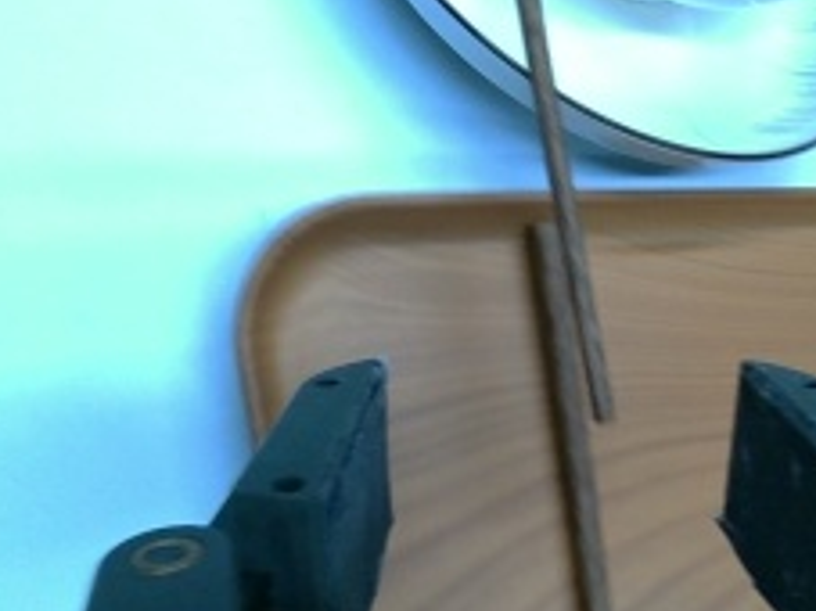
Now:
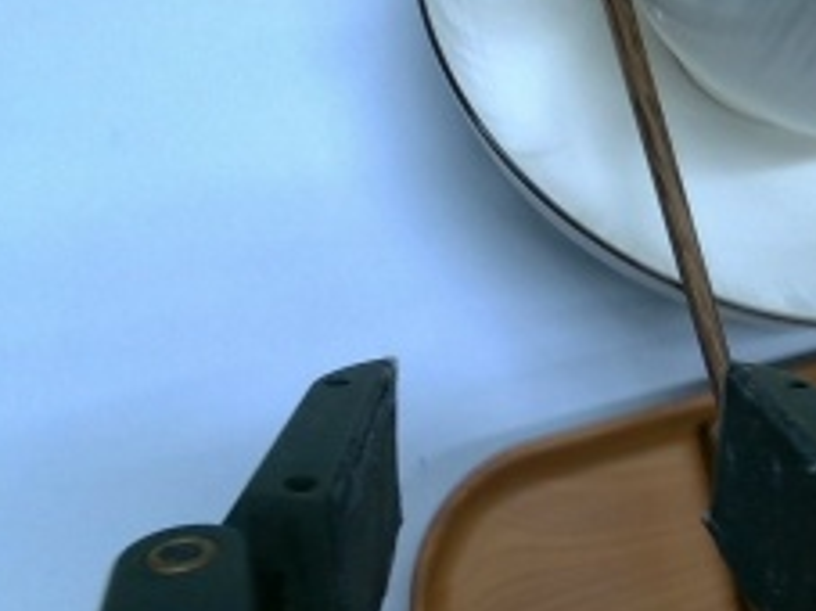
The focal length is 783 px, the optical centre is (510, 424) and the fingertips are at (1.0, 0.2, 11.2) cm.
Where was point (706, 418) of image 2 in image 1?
[534, 217]
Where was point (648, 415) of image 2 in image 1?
[476, 199]
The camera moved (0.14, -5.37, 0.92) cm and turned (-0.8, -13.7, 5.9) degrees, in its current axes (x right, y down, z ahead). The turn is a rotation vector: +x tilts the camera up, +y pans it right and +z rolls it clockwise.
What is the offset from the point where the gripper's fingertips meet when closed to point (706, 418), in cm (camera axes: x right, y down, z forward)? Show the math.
In image 1: (534, 217)
Lens distortion: small
Without the rotation = (534, 217) rotated by (0.8, 13.7, -5.9) degrees = (703, 187)
Parallax in y = 187 - 418 = -231 px
Pixels from centre = 187 - 424 = -237 px
Depth = (focal length * move down - pixels from centre * move ahead) / parallax = (783 * (-5.37) - (-237) * 0.92) / (-231) = (-4204.71 - (-218.04)) / (-231) = -3986.67 / (-231) = 17.3 cm
Right of the camera = (x - centre x) * depth / focal length = (706 - 510) * 17.3 / 783 = 4.3 cm
Down from the camera = (y - centre y) * depth / focal length = (418 - 424) * 17.3 / 783 = -0.1 cm
Offset = (right, down, depth) - fingertips = (4.3, -0.1, 17.3) - (1.0, 0.2, 11.2) = (3.3, -0.3, 6.1) cm
If I closed now, would that point be between the fingertips? no
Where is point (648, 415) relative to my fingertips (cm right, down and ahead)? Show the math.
In image 1: (476, 199)
Lens distortion: small
Without the rotation = (476, 199) rotated by (0.8, 13.7, -5.9) degrees = (641, 179)
Parallax in y = 179 - 415 = -236 px
Pixels from centre = 179 - 424 = -245 px
Depth = (focal length * move down - pixels from centre * move ahead) / parallax = (783 * (-5.37) - (-245) * 0.92) / (-236) = (-4204.71 - (-225.4)) / (-236) = -3979.31 / (-236) = 16.9 cm
Right of the camera = (x - centre x) * depth / focal length = (648 - 510) * 16.9 / 783 = 3.0 cm
Down from the camera = (y - centre y) * depth / focal length = (415 - 424) * 16.9 / 783 = -0.2 cm
Offset = (right, down, depth) - fingertips = (3.0, -0.2, 16.9) - (1.0, 0.2, 11.2) = (2.0, -0.4, 5.7) cm
If I closed now, would that point be between the fingertips? no
